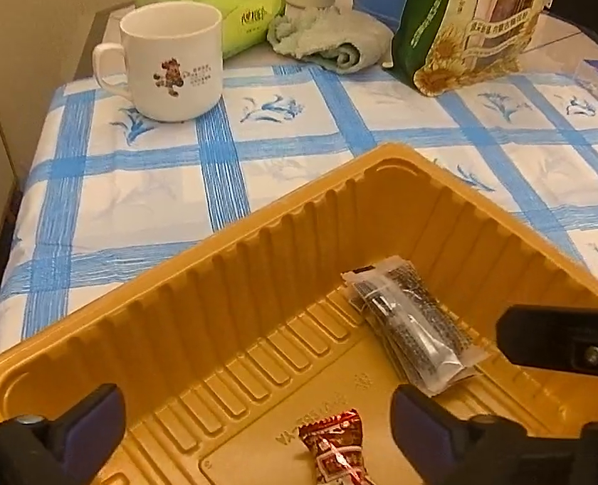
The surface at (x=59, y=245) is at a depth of 32.6 cm.
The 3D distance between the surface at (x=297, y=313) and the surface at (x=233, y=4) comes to 33.7 cm.
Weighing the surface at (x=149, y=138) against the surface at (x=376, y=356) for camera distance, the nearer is the surface at (x=376, y=356).
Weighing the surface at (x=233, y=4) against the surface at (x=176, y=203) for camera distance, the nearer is the surface at (x=176, y=203).
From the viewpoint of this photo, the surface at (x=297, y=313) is 30.0 cm away.
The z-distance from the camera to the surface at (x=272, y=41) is 53.9 cm.
